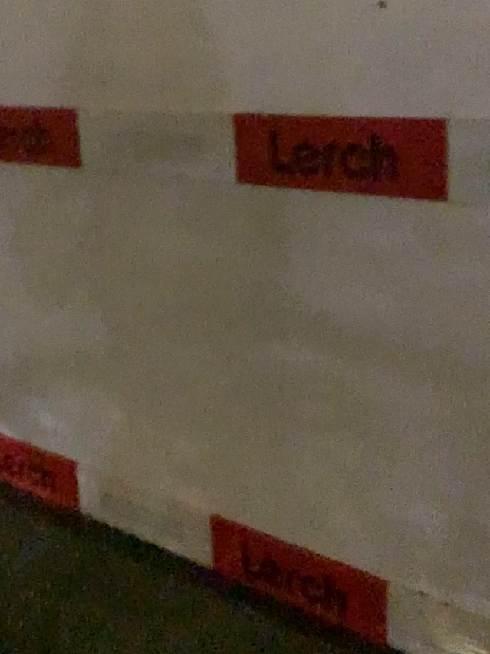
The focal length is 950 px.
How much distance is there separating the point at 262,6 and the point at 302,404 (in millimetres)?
851

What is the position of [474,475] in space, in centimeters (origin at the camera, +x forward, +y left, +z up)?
(186, -44, -28)

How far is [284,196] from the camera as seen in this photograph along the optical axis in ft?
6.44

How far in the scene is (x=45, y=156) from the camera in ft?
7.92

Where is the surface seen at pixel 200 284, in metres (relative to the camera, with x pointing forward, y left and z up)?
(2.20, 0.10, 0.10)

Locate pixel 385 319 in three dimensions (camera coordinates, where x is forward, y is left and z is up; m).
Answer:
(1.89, -0.28, 0.01)

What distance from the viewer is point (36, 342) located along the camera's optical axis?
2.68 meters

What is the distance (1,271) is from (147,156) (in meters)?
0.73

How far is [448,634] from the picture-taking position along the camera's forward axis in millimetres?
1990

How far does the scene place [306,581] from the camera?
7.25 feet

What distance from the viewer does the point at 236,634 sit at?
2.18 metres

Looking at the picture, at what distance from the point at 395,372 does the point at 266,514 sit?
1.83 ft

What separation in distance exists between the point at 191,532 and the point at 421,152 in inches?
47.2

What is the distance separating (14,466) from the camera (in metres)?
2.86

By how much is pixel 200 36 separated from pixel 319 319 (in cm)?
65

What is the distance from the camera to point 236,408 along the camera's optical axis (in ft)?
7.36

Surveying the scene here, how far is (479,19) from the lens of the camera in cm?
158
